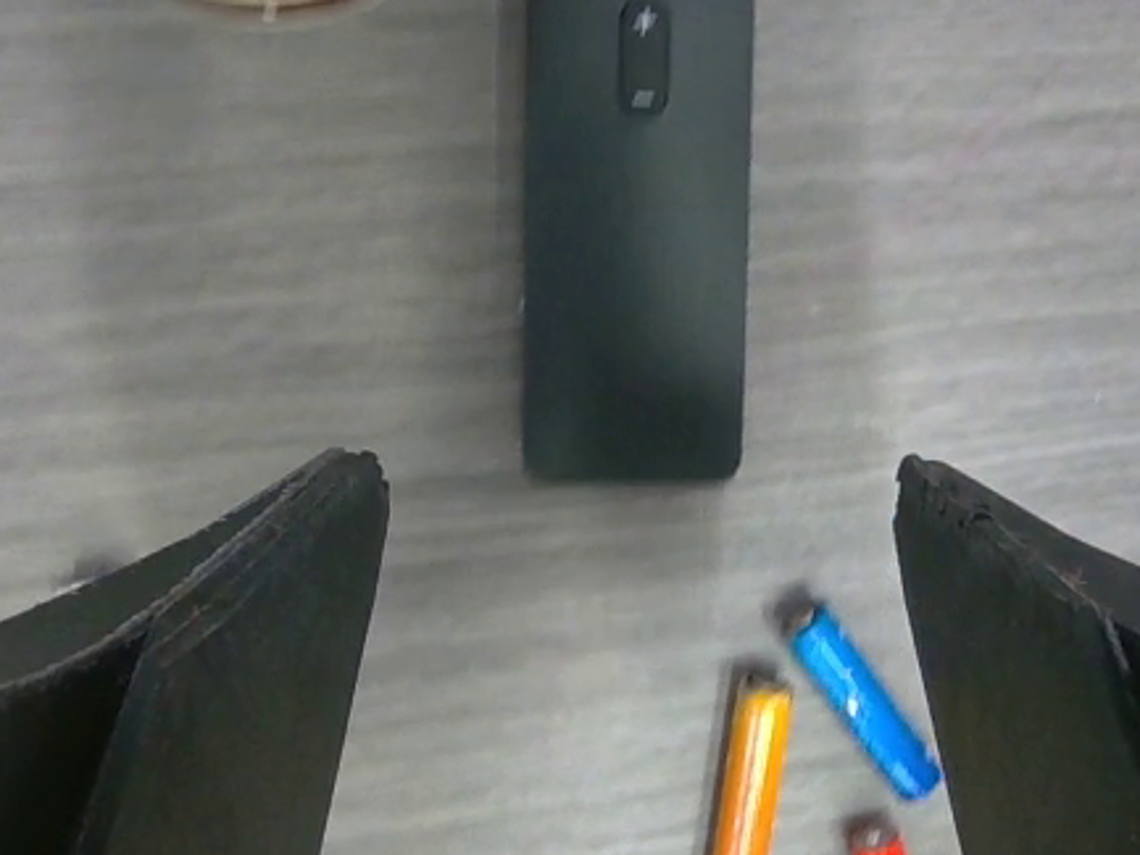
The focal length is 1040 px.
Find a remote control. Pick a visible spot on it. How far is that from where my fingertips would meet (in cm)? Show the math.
Where the fingertips would meet: at (640, 484), depth: about 14.9 cm
Remote control: at (641, 195), depth: about 17.5 cm
Forward = object depth - fingertip depth = 17.5 - 14.9 = 2.6 cm
Right of the fingertips: about 0.0 cm
Down from the fingertips: about -4.6 cm
Total distance = sqrt(forward^2 + right^2 + down^2) = sqrt(2.6^2 + 0.0^2 + (-4.6)^2) = 5.3 cm
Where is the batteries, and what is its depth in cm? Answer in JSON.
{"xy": [746, 787], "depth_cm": 19.0}
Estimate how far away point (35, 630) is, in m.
0.08
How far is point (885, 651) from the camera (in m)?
0.20
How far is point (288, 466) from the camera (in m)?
0.18
